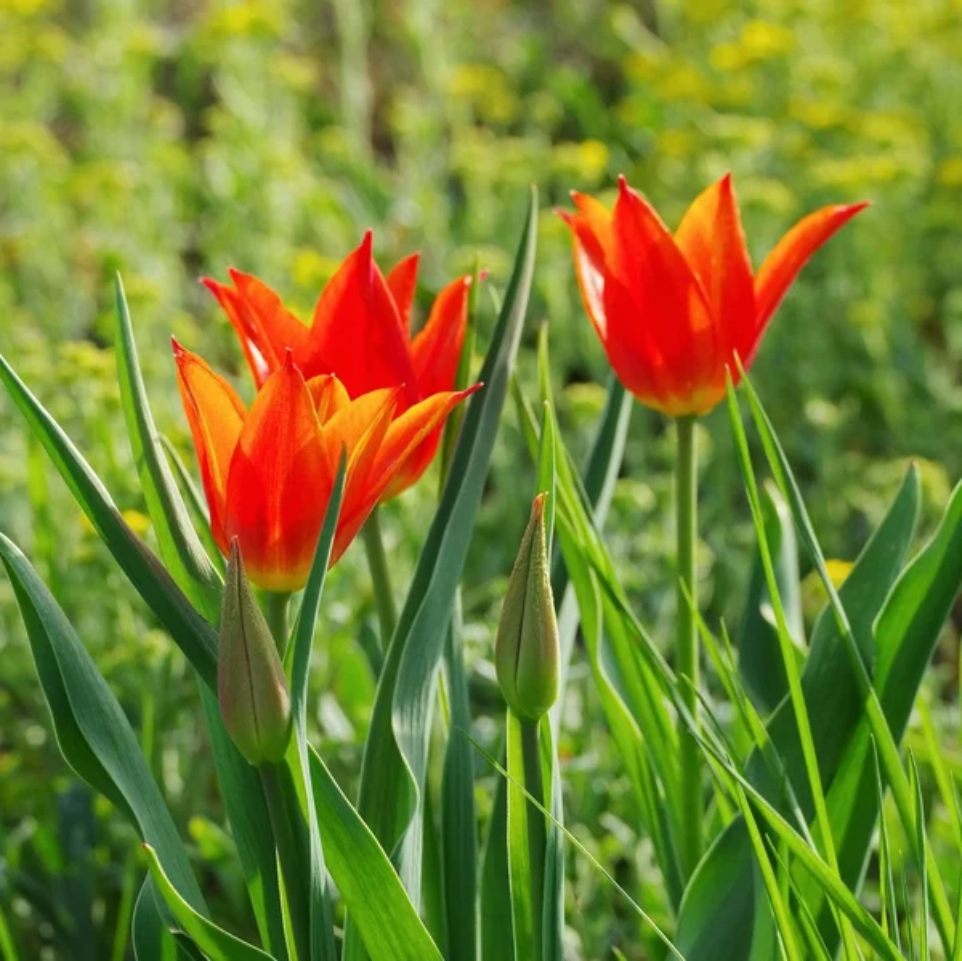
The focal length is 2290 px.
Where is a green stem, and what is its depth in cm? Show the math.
Position in the image: (688, 639)
Opposite edges: (685, 417), (688, 873)
Size in pixels = sqrt((688 - 685)**2 + (873 - 417)**2) = 456 px
Physical size ~ 11.5 cm
Depth = focal length * physical size / size in pixels = 2290 * 11.5 / 456 = 57.8 cm
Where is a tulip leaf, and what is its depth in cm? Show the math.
Position in the image: (159, 475)
Opposite edges: (117, 276), (207, 616)
Size in pixels = sqrt((207 - 117)**2 + (616 - 276)**2) = 352 px
Physical size ~ 7.8 cm
Depth = focal length * physical size / size in pixels = 2290 * 7.8 / 352 = 50.7 cm
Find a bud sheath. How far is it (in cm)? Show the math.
Position in the image: (250, 673)
Opposite edges: (234, 538), (265, 762)
Size in pixels = sqrt((265 - 234)**2 + (762 - 538)**2) = 226 px
Physical size ~ 4.6 cm
Depth = focal length * physical size / size in pixels = 2290 * 4.6 / 226 = 46.6 cm
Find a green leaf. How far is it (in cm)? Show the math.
Position in the image: (436, 602)
Opposite edges: (353, 955), (533, 191)
Size in pixels = sqrt((533 - 353)**2 + (955 - 191)**2) = 785 px
Physical size ~ 18.0 cm
Depth = focal length * physical size / size in pixels = 2290 * 18.0 / 785 = 52.5 cm
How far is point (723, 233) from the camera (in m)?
0.562
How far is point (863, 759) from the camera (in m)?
0.552
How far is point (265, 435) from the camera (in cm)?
48.0
